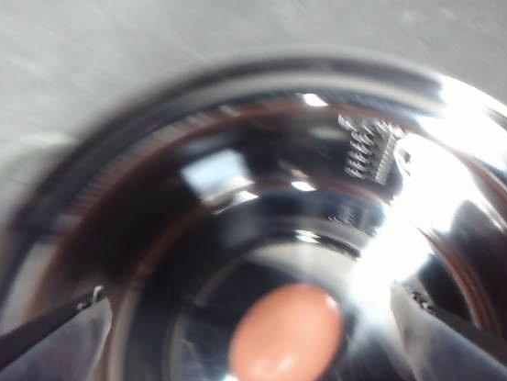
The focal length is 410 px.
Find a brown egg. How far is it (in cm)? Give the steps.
Position in the image: (285, 340)
Endpoints: (251, 307), (319, 375)
Apparent size = sqrt((319 - 251)**2 + (375 - 307)**2) = 96 px
Physical size ~ 4.3 cm
Distance = focal length * physical size / apparent size = 410 * 4.3 / 96 = 18.4 cm
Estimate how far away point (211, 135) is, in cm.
19.0
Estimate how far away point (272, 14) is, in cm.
36.7
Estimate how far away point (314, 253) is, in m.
0.244
